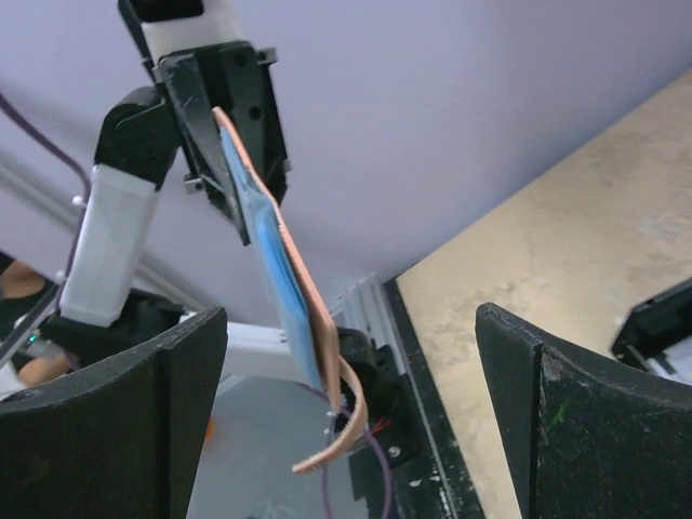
Work out how far pixel column 482, row 280 is from the camera's viewpoint.
It's 68.3 cm away.
How far is pixel column 467, row 158 from where the picture was taken?
About 74.2 cm from the camera.
Say how far pixel column 93, row 253 is from pixel column 577, row 160.
Roughly 71.8 cm.
farther from camera: pixel column 380, row 216 than pixel column 385, row 34? (Y/N)
Y
distance camera pixel column 131, row 434
I'd estimate 8.5 cm.
